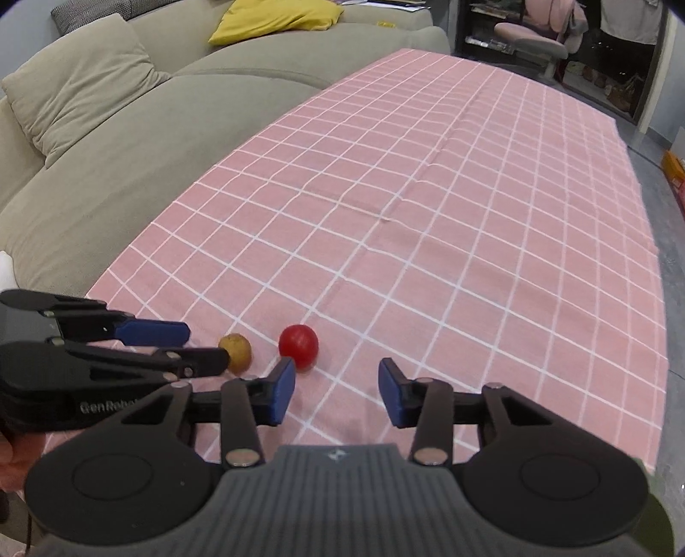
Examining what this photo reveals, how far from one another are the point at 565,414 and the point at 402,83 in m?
0.596

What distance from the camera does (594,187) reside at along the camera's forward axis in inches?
13.11

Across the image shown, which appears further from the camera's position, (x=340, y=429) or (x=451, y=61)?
(x=451, y=61)

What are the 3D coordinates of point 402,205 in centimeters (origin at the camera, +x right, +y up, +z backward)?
(6.3, 8.5, -31.2)

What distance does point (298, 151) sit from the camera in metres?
0.384

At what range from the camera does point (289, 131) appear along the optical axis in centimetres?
41.7

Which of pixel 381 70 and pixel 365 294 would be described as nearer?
pixel 365 294

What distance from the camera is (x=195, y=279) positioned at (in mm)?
275

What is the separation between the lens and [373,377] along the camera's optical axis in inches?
8.57

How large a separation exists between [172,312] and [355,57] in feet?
2.476

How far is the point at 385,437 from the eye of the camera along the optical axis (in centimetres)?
19.3

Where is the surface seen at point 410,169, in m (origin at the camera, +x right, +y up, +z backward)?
(0.082, 0.138, -0.347)

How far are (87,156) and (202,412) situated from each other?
26.13 inches

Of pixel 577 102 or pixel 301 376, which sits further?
pixel 577 102

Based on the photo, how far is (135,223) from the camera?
34.5 centimetres

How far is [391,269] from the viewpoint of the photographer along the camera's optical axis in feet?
0.880

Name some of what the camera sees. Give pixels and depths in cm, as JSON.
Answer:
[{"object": "tan fruit", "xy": [236, 346], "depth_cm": 21.4}, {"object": "red fruit", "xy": [299, 341], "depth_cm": 21.3}, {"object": "grey-green sofa", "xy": [129, 150], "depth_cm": 43.9}]
